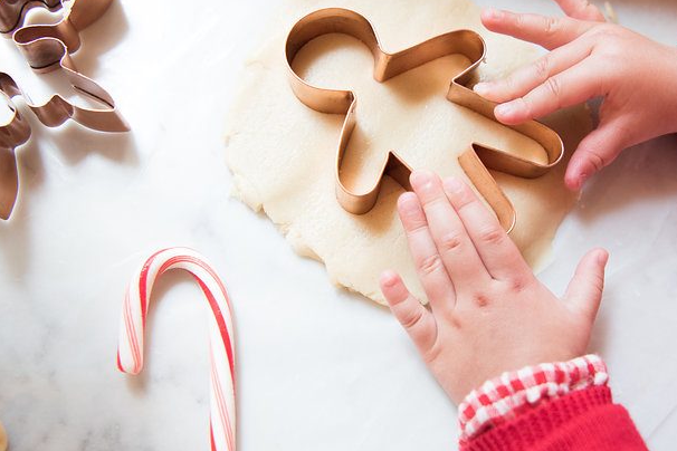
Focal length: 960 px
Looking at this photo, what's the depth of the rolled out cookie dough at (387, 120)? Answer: 0.438 metres
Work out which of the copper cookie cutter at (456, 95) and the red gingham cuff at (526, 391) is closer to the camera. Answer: the red gingham cuff
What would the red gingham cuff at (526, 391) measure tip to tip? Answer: 0.061 metres
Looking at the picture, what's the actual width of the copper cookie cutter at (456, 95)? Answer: 0.095 metres
